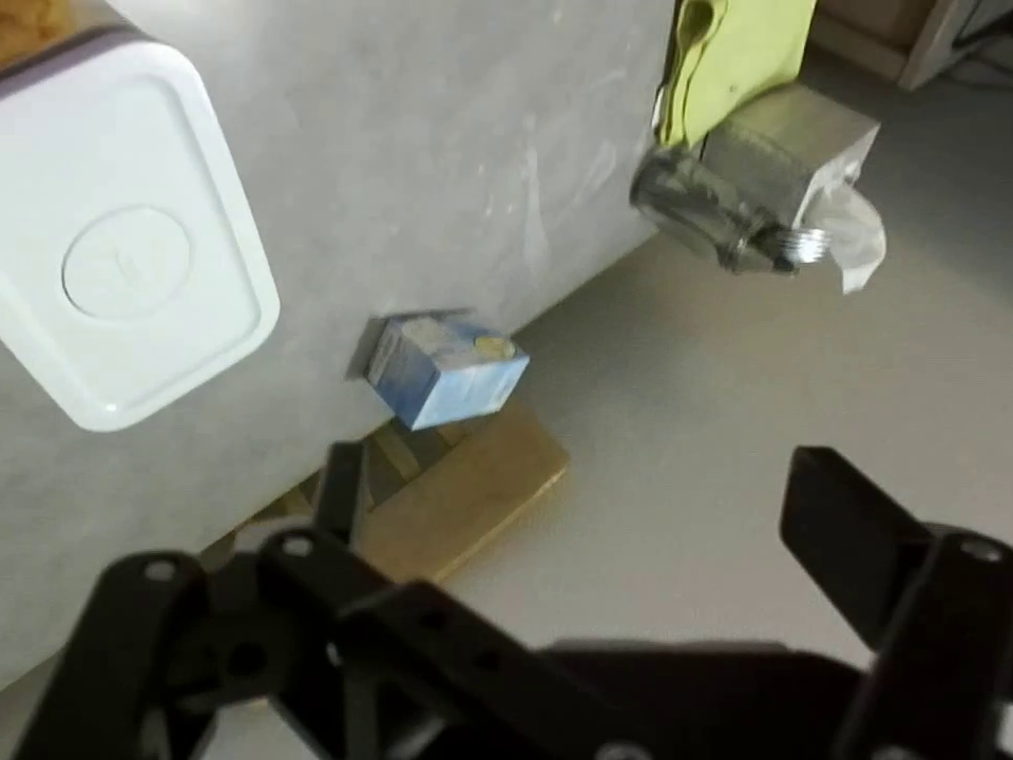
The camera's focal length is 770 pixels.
### Rotate the picture 90 degrees anticlockwise: which edge, top or bottom, is the white lid now closer to?
bottom

### Comparing the round button seen at (125,267) with the white lid, is it an error to call the round button seen at (125,267) the smaller one?
no

### If the round button seen at (125,267) were laid flat and centered on top of the white lid, would it overhang the edges?
no

### If something struck the round button seen at (125,267) on its right as seen in the photo, would the round button seen at (125,267) move toward the middle or the edge of the frame?
the edge

